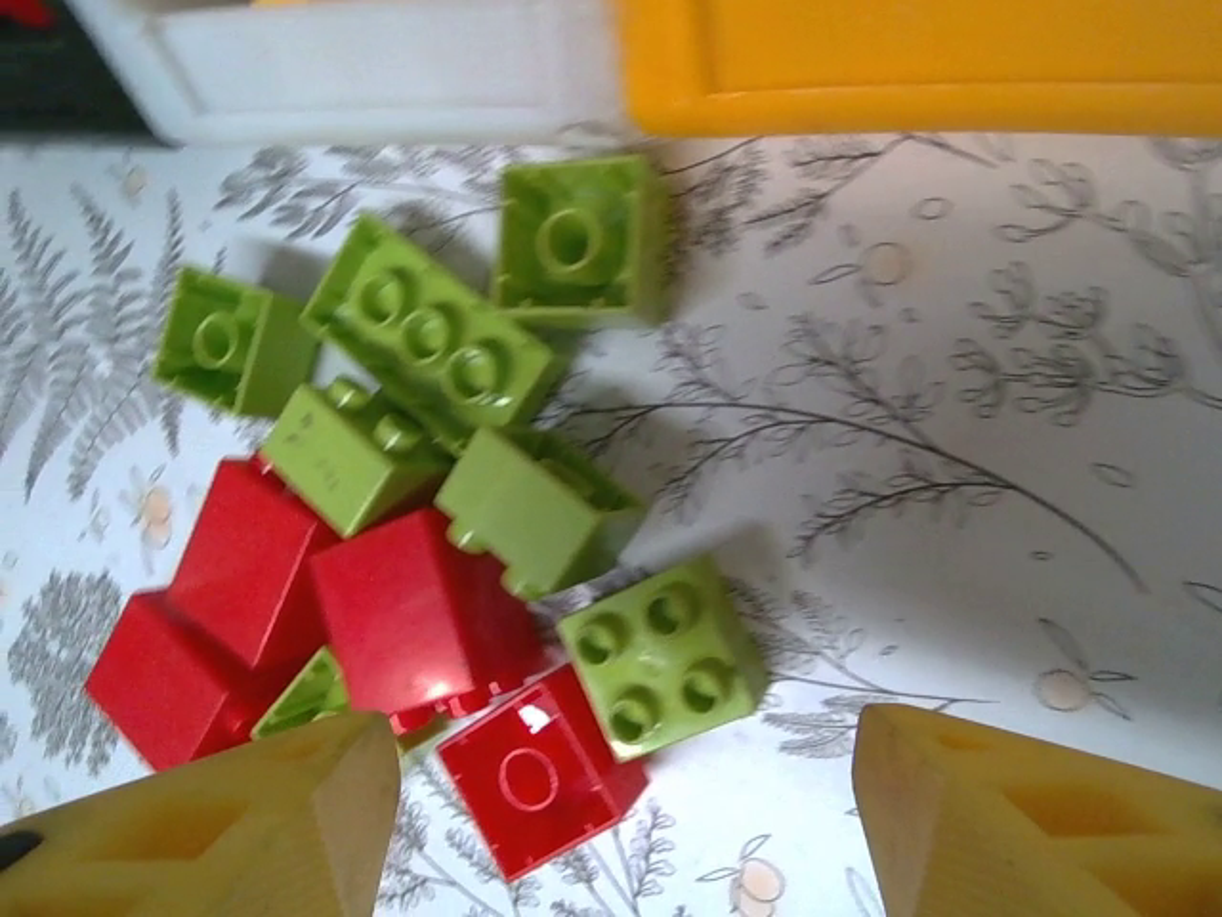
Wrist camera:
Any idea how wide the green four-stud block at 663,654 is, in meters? About 0.034 meters
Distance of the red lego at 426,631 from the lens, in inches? About 6.0 inches
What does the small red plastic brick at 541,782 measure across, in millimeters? About 32 millimeters
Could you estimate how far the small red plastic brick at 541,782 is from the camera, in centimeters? About 15.4 centimeters
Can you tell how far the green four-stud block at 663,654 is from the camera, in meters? About 0.146 meters
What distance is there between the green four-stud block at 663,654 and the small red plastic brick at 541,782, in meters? About 0.039 meters
